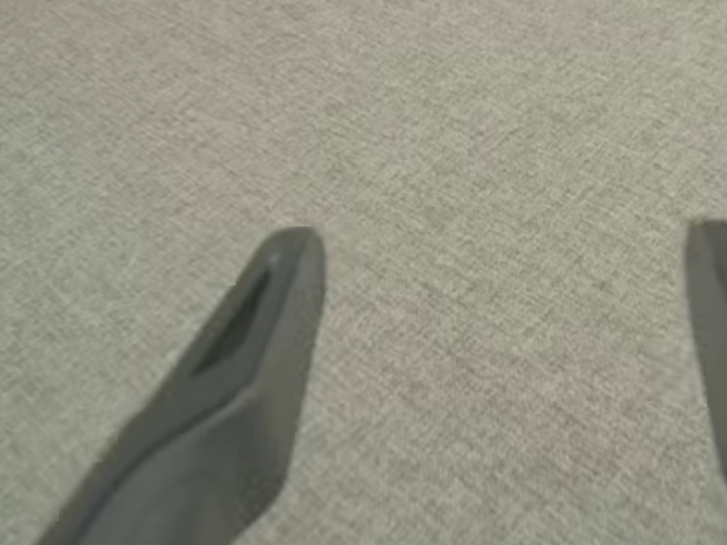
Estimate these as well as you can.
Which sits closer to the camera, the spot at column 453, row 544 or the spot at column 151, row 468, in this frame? spot at column 151, row 468
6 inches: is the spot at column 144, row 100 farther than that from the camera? yes
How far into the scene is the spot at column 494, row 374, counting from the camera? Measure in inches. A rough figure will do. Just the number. 7
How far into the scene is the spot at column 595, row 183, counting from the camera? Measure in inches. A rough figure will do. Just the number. 8
